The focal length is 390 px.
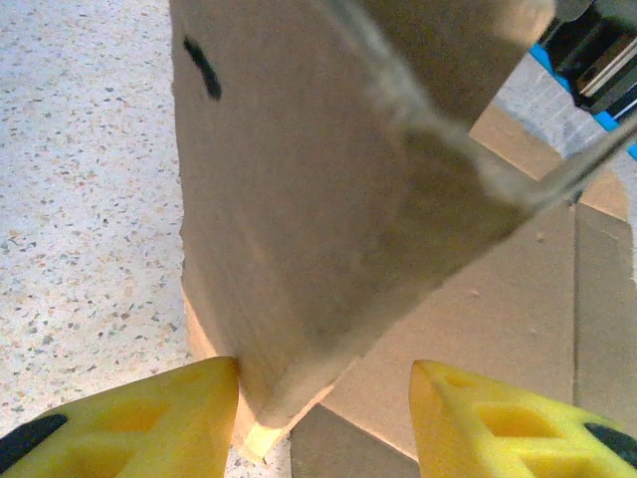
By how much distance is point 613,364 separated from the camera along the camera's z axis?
0.25 m

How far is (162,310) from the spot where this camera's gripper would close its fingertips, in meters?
0.11

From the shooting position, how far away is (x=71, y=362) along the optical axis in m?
0.15

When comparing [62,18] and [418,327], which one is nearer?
[418,327]

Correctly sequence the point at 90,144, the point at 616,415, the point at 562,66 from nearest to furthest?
the point at 562,66
the point at 90,144
the point at 616,415

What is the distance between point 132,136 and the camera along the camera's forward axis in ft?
0.72

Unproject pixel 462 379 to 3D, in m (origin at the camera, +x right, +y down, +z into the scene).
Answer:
(0.029, 0.029, 0.078)

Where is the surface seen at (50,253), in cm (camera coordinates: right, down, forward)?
(-12.0, 0.7, 17.2)

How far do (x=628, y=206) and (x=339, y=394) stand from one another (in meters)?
0.36

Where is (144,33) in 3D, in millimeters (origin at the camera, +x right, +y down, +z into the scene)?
(-120, -142, 265)

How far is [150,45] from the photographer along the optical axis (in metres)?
0.26

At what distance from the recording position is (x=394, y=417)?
0.19 metres

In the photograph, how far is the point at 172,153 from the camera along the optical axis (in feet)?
0.73

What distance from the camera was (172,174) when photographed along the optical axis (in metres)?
0.21

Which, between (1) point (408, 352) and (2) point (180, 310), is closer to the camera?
(2) point (180, 310)

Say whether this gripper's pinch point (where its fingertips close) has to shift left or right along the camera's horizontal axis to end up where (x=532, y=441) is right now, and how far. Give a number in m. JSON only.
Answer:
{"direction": "right", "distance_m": 0.031}

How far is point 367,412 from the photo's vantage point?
7.26 inches

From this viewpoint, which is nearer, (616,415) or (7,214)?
(7,214)

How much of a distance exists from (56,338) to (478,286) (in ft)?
0.75

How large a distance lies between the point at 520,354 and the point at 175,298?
19.9 cm

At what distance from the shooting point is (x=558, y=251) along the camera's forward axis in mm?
296

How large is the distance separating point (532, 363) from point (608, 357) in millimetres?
69

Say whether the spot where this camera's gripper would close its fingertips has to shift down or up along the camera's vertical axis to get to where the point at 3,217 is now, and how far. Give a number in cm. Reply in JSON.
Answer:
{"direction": "up", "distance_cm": 4.4}

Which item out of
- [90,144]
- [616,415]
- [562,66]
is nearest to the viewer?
[562,66]

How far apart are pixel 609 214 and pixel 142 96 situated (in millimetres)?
397

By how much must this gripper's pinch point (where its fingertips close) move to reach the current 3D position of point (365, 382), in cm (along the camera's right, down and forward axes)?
(2.2, 3.7, 9.9)

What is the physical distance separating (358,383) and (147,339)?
0.10m
